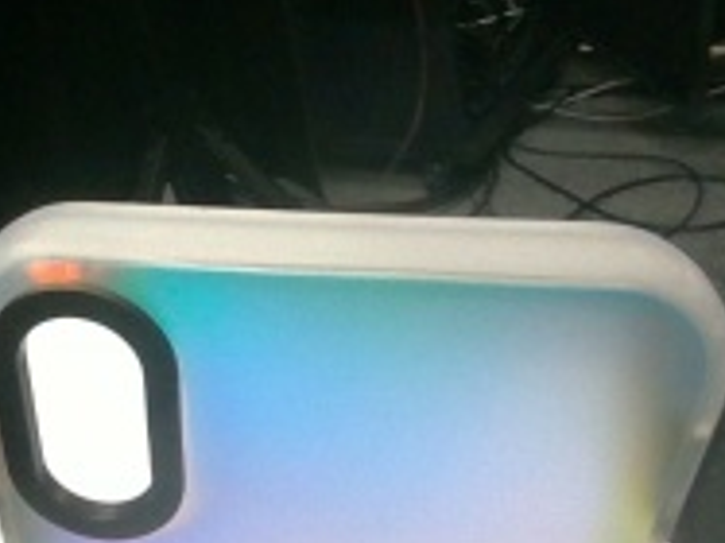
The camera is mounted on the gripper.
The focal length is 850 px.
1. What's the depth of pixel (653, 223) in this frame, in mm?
1632 millimetres.
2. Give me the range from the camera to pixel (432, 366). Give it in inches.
2.9 inches.
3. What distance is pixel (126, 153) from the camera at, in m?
1.627 metres.
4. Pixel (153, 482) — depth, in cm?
7.8 centimetres.
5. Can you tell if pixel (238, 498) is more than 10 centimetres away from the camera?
No.
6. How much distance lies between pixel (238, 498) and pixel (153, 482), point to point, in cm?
0.8 centimetres.
